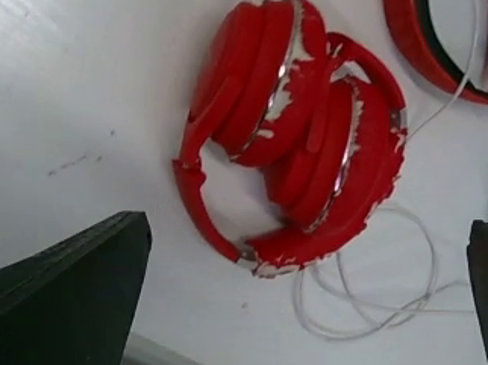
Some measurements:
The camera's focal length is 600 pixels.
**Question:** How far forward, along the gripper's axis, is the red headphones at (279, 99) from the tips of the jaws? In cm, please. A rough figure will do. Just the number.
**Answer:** 12

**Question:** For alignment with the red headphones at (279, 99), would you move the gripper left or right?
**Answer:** left

